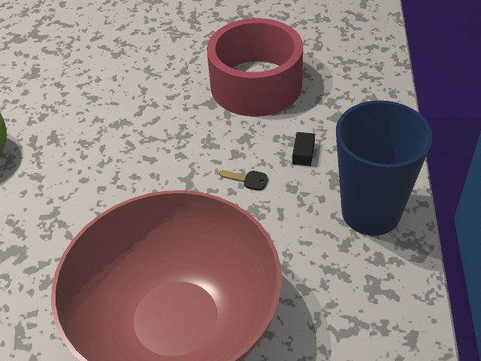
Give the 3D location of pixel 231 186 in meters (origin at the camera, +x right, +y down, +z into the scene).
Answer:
(-0.008, 0.005, 0.593)

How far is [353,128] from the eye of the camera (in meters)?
0.526

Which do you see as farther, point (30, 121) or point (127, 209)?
point (30, 121)

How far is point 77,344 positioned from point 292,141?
10.88 inches

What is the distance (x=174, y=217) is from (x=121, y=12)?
0.345m

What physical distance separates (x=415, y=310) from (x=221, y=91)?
27.5 cm

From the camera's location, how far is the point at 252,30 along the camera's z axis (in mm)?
676

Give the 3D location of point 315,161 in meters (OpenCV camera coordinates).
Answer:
(0.067, -0.017, 0.608)

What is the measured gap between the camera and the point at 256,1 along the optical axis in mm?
779

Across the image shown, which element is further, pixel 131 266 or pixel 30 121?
pixel 30 121

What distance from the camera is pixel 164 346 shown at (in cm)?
48.8

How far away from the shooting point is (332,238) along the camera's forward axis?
1.806ft

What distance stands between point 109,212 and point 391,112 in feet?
0.750

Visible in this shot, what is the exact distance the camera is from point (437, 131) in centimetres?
180.4

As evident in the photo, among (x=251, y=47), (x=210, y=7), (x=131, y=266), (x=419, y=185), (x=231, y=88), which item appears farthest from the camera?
(x=210, y=7)

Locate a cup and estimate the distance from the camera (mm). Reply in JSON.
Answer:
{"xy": [380, 142], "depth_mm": 542}

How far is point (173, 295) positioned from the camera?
51.7 cm

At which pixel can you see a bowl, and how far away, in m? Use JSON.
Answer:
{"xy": [167, 281], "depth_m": 0.525}

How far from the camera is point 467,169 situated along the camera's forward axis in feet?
5.612
